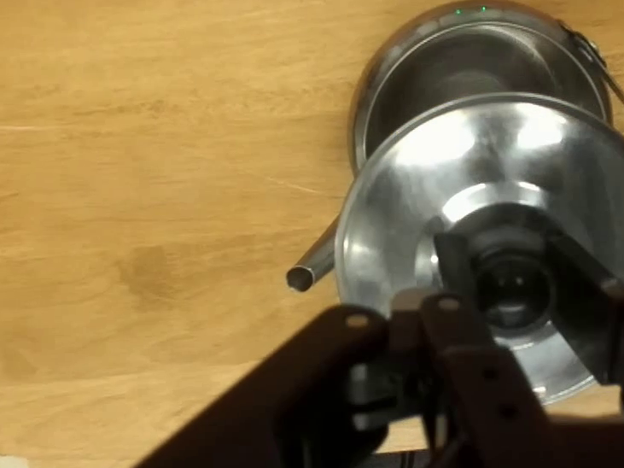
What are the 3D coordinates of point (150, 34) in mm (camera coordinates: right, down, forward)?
(-78, -99, 321)

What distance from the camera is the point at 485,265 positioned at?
159mm

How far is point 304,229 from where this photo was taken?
0.343 meters

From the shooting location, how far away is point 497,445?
0.078m

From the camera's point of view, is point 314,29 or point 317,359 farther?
point 314,29

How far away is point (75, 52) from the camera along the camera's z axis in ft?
1.082

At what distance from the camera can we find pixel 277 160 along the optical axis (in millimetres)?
332

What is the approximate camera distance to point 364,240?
0.599 ft

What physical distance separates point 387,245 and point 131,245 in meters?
0.217

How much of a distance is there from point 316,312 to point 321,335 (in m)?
0.245

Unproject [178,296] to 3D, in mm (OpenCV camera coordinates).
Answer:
(-73, 35, 369)

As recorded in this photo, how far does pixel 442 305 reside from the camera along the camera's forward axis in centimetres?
12.5

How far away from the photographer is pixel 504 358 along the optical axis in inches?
3.88

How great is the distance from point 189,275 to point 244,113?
98 millimetres

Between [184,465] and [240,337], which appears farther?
[240,337]

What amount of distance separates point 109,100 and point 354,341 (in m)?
0.263

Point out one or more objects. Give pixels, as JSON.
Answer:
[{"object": "teapot", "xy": [370, 96]}]

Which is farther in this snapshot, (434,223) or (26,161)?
(26,161)
